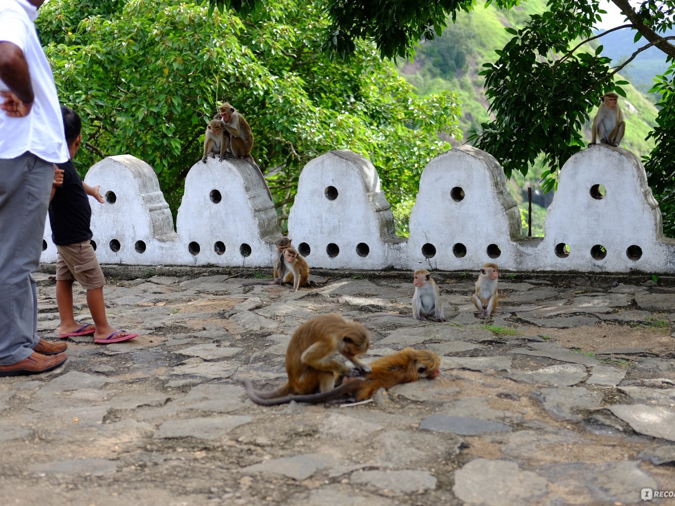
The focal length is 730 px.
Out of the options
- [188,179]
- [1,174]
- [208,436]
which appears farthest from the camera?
[188,179]

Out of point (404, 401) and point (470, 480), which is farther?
point (404, 401)

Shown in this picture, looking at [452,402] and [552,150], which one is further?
[552,150]

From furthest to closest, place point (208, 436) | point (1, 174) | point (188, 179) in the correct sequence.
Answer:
point (188, 179) → point (1, 174) → point (208, 436)

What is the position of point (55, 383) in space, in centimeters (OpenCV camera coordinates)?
(-147, 68, 382)

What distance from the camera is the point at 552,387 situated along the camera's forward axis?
11.7 feet

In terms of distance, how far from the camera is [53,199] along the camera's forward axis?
4425mm

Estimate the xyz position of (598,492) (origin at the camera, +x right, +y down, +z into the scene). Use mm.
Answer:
(880, 808, 2457)

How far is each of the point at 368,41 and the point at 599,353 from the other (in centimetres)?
1090

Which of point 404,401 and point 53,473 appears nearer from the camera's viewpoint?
point 53,473

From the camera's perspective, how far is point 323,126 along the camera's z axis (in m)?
12.0

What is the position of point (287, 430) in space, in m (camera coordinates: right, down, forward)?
(-0.20, 0.73, 3.00)

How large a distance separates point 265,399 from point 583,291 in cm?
335

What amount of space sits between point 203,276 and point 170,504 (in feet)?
15.5

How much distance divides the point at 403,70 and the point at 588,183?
144 feet

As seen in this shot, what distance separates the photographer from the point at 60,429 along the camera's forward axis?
124 inches

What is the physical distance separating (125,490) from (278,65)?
11.6 meters

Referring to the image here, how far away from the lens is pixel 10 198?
371cm

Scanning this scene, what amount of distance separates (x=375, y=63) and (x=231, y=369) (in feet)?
36.7

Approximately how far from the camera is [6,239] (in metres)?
3.74

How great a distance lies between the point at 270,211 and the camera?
723cm

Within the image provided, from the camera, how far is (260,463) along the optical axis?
2.72 metres

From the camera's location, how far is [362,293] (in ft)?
20.1
